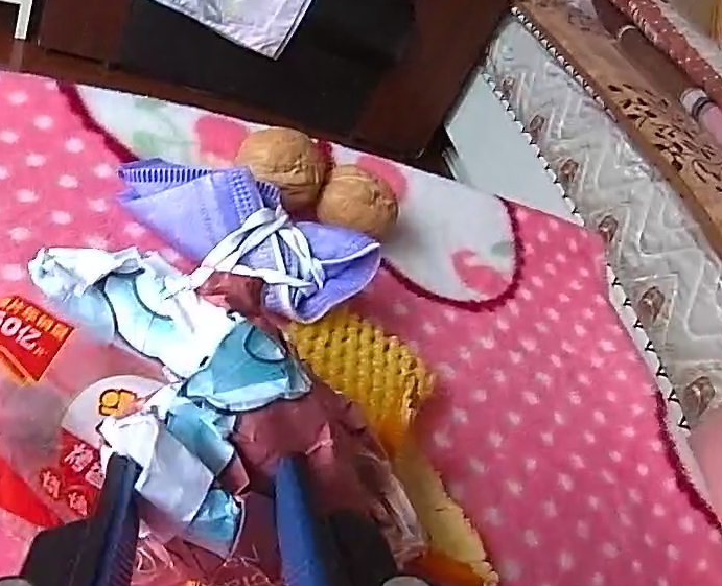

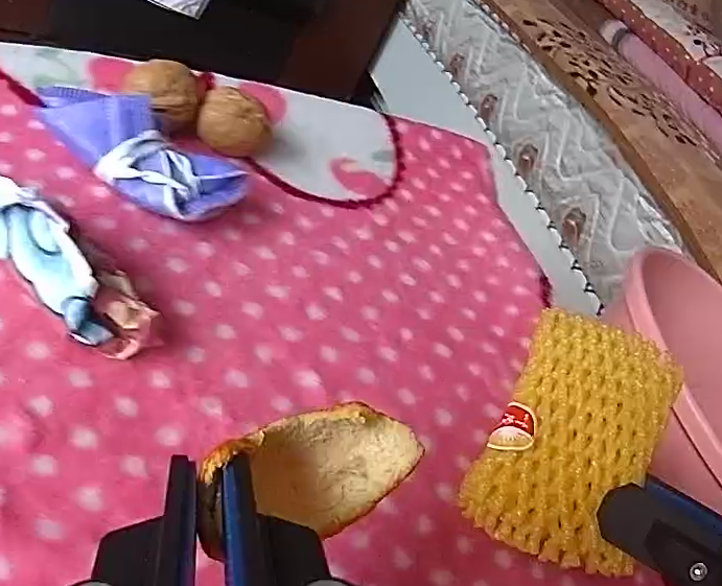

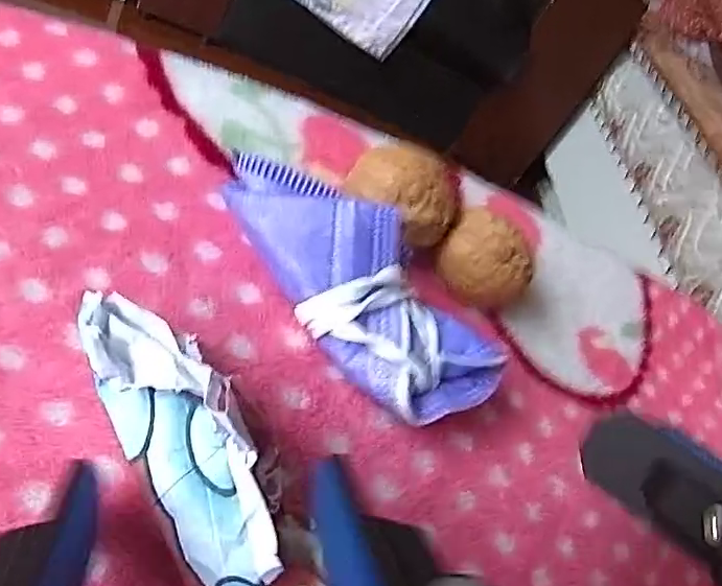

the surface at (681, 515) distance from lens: 4.7 inches
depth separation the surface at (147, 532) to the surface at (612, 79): 43.2 inches
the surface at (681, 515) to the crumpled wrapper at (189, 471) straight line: 4.0 inches
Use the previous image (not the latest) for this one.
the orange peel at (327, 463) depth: 5.8 inches
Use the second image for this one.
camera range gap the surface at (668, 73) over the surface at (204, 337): 31.9 inches
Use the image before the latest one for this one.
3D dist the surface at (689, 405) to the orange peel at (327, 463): 8.6 inches
